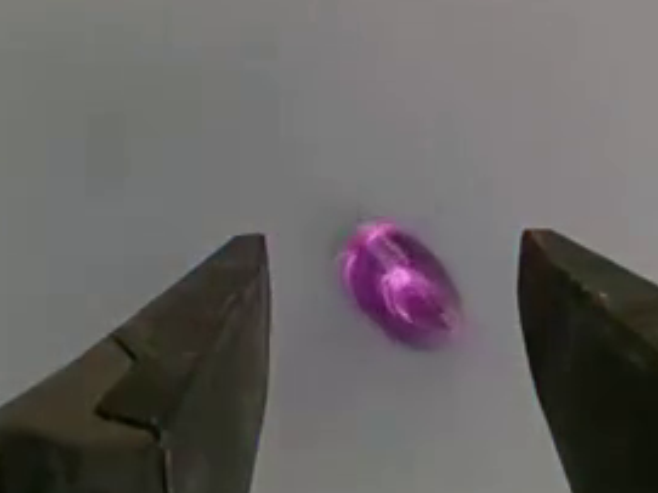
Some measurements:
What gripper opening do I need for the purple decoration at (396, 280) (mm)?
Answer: about 14 millimeters
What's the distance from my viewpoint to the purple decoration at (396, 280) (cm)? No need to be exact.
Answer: about 13 centimeters
